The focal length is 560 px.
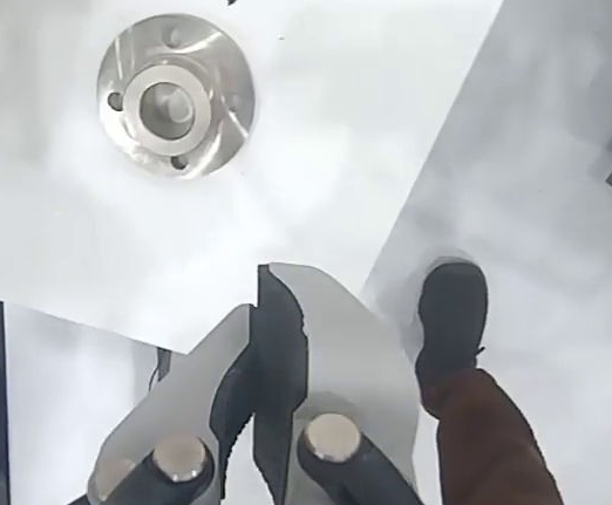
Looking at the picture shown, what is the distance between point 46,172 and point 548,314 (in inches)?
36.45

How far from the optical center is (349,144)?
0.215 meters

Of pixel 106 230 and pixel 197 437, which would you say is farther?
pixel 106 230

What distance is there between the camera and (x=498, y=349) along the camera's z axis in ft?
3.308

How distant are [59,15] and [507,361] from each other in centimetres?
97.5

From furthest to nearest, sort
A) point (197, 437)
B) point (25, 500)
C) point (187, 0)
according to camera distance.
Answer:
point (25, 500) > point (187, 0) > point (197, 437)

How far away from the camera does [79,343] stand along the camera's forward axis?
1.922ft

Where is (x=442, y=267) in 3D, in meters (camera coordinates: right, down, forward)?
(0.212, 0.026, 0.923)

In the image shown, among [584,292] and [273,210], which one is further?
[584,292]

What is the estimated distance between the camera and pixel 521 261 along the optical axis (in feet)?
3.063

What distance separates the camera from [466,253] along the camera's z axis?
0.928 metres

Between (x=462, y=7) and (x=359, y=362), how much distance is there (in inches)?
5.63

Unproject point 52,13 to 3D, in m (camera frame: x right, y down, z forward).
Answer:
(-0.089, -0.082, 0.195)

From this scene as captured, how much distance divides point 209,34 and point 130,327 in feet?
0.427

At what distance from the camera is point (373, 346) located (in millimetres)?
105

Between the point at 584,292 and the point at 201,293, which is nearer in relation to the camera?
the point at 201,293

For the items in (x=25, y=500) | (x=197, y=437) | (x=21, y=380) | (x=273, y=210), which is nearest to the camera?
(x=197, y=437)

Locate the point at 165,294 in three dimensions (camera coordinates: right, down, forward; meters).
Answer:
(-0.063, 0.019, 0.244)

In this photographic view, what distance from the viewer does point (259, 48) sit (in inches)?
7.89

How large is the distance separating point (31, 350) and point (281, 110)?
488mm

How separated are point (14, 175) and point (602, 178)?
0.861 m

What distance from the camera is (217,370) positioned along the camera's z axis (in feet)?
0.345

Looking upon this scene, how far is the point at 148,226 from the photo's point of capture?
0.230 meters
